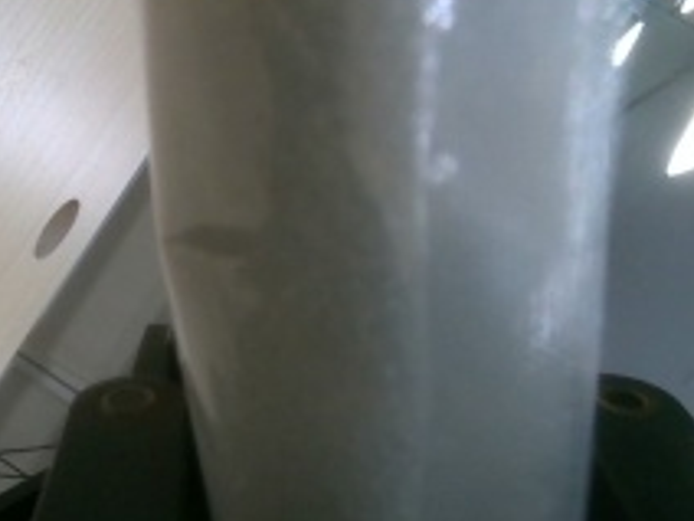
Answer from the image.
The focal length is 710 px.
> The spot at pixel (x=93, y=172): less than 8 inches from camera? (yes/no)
no
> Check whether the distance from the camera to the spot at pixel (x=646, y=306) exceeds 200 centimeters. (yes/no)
yes
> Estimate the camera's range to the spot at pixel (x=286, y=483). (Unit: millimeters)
65 millimeters
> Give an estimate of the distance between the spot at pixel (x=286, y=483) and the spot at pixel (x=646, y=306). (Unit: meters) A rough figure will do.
3.28 meters
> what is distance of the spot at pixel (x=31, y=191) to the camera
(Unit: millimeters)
415 millimeters
